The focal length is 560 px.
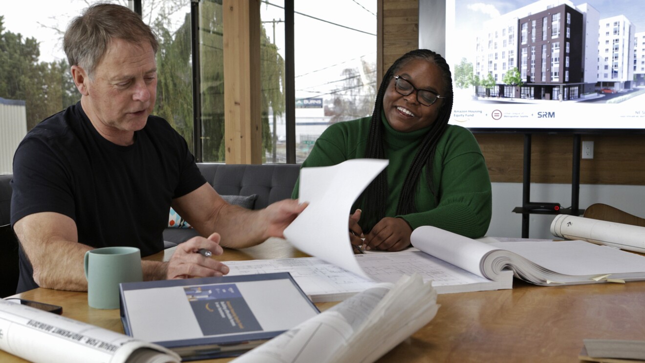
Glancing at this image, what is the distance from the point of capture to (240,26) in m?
3.89

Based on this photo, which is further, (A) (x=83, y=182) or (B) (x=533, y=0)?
(B) (x=533, y=0)

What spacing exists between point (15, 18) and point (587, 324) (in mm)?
3660

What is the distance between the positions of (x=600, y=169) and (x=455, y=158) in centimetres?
225

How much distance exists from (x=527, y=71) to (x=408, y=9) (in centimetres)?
95

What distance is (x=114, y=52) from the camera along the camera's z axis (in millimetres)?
1289

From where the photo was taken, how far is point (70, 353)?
0.57 meters

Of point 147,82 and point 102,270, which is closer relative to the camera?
point 102,270

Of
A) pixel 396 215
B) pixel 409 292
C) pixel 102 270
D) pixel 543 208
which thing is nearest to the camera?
pixel 409 292

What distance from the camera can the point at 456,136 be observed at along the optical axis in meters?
1.77

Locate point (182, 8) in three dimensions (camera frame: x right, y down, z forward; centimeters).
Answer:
(-112, -140, 452)

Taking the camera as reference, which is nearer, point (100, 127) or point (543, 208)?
point (100, 127)

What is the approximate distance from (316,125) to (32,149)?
315 cm

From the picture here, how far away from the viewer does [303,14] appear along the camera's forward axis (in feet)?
14.0

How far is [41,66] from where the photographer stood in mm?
3654

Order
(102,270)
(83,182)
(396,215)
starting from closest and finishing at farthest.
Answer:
1. (102,270)
2. (83,182)
3. (396,215)

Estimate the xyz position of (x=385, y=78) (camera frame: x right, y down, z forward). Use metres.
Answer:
(0.21, -0.34, 1.87)

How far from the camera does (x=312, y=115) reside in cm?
430

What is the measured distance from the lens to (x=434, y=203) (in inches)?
66.9

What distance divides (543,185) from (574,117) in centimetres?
49

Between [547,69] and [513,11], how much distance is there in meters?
0.41

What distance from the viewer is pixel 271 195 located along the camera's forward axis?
9.98ft

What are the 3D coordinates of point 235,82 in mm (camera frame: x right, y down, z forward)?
(-605, -692, 3910)
